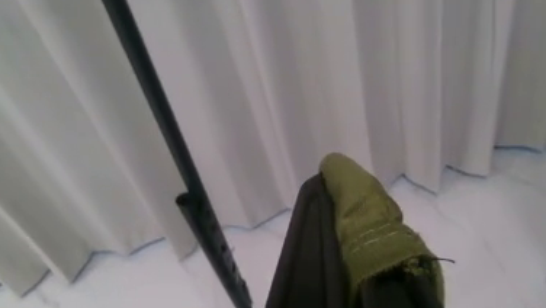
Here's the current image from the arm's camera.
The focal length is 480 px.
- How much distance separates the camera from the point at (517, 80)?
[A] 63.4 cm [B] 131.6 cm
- [B]
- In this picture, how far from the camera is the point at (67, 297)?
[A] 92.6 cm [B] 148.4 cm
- [B]
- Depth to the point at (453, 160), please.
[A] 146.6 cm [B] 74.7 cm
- [A]
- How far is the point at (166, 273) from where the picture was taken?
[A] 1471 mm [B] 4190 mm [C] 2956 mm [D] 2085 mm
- [A]
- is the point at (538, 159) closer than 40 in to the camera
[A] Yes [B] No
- [B]
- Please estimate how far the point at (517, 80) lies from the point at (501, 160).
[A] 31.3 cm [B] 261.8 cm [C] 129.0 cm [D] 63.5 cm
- [A]
